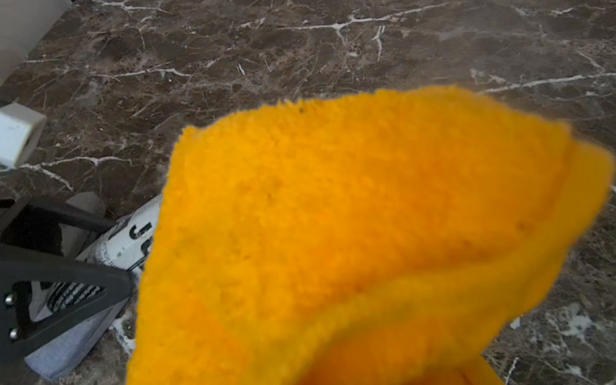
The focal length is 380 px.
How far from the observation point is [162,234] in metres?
0.099

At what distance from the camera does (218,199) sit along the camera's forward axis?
83mm

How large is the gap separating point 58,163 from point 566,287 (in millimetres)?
637

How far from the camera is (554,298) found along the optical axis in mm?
337

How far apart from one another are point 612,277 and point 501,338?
0.111m

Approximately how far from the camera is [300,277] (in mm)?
74

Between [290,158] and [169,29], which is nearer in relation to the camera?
[290,158]

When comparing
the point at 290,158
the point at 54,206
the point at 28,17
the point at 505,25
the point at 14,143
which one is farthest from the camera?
the point at 28,17

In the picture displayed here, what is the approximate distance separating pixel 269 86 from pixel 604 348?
0.447m

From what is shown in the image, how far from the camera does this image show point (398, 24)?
1.765ft

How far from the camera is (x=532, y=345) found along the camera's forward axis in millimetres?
328

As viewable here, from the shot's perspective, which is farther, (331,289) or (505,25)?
(505,25)

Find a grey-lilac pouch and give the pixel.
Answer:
[65, 343]

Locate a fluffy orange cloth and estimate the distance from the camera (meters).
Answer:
(359, 225), 0.074 meters

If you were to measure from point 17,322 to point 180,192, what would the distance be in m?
0.212

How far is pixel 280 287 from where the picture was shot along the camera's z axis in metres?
0.075

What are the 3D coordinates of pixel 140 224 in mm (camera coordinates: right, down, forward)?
(-113, 19, 263)

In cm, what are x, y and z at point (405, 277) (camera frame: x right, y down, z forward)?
(1.8, 1.4, 7.3)

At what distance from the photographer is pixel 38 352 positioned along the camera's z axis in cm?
38.8
